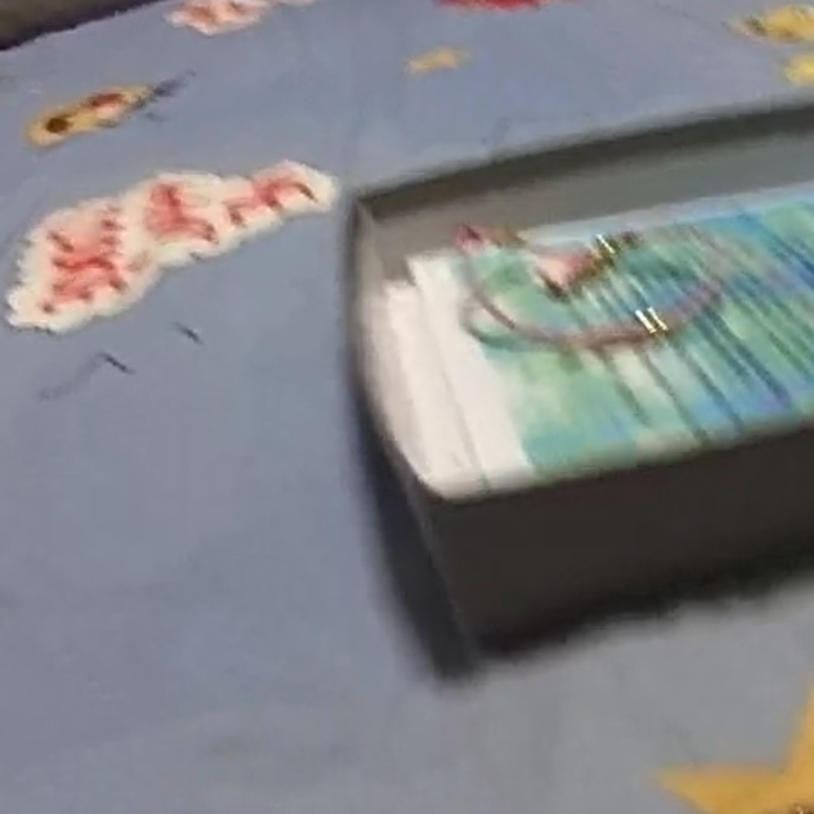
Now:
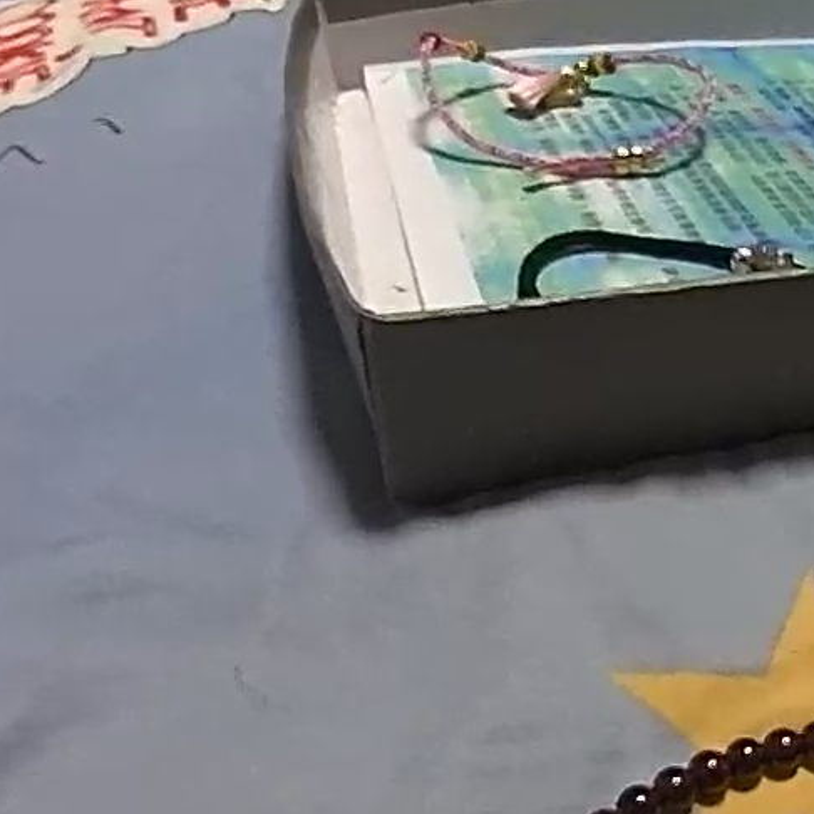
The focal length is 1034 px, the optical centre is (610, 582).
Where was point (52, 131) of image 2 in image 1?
[135, 339]
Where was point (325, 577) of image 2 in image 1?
[410, 722]
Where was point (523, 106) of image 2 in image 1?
[556, 287]
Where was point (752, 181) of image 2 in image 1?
[763, 335]
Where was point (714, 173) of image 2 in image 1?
[729, 331]
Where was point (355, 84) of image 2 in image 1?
[404, 279]
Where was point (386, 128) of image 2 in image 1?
[435, 319]
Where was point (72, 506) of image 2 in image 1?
[190, 674]
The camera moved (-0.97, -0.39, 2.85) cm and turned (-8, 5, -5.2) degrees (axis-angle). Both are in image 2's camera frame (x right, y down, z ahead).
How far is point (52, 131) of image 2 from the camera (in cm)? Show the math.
In image 1: (135, 339)
Lens distortion: too large to triangulate
Depth ≈ 26.0 cm
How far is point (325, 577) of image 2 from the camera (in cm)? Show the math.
In image 1: (410, 722)
Lens distortion: small
Without the rotation = (410, 722) rotated by (8, -5, 5.2) degrees = (311, 555)
Disparity in y = 555 − 577 = -22 px
Pixels from centre = 555 − 582 = -27 px
Depth = (focal length × move down − pixels from centre × move ahead) ÷ disparity = (1034 × (-0.39) − (-27) × 2.85) ÷ (-22) = (-403.26 − (-76.95)) ÷ (-22) = -326.31 ÷ (-22) = 14.8 cm
